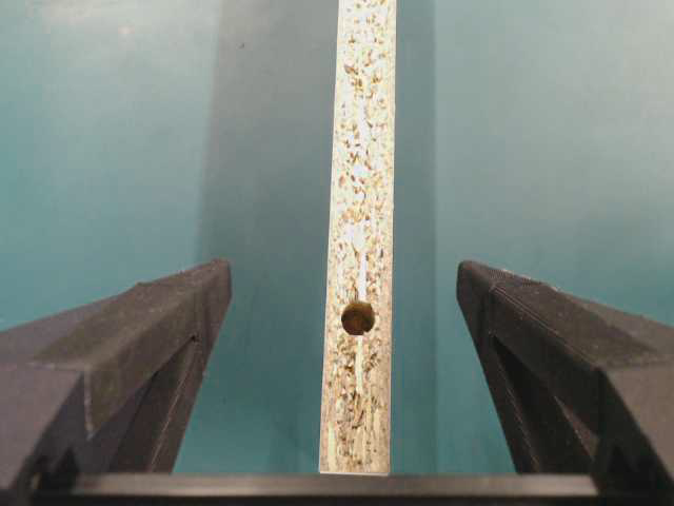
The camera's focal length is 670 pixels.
Which is at less depth: point 454,108 or point 432,464? point 432,464
Give me the range from the camera to point 428,170. around 21.7 centimeters
Along the viewing direction, how far away is point 162,335? around 10.5 centimeters
nearer the camera? point 494,22 or point 571,329 point 571,329
How far from the camera would you say point 131,177 is? around 21.4 centimeters
Straight-line distance, point 571,329 to point 432,464? around 10.8 centimeters
